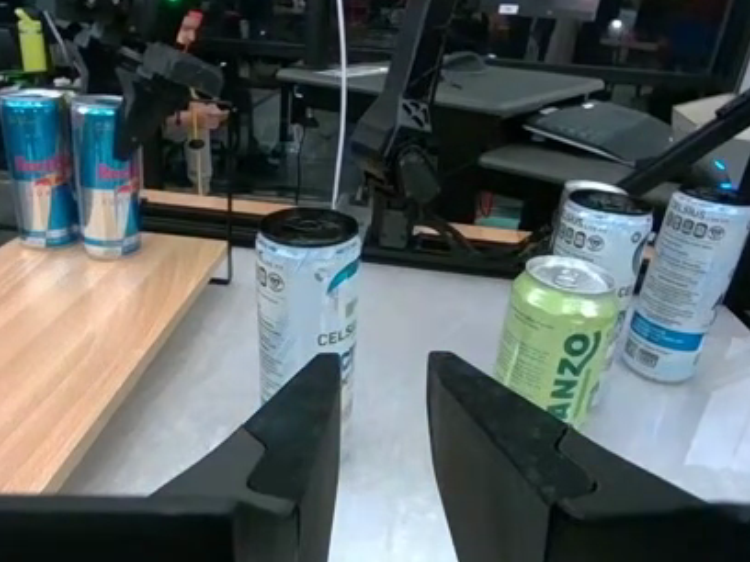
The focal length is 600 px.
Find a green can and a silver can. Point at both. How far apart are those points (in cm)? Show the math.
Green can: at (563, 305), depth ≈ 34.8 cm
Silver can: at (309, 239), depth ≈ 30.6 cm
Offset in the image plane ≈ 15.2 cm
Depth offset = 34.8 - 30.6 = 4.2 cm
Total distance = sqrt(offset in the image plane^2 + depth offset^2) = sqrt(15.2^2 + 4.2^2) = 15.8 cm
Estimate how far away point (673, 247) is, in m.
0.448
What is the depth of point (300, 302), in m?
0.309
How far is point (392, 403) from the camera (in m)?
0.438
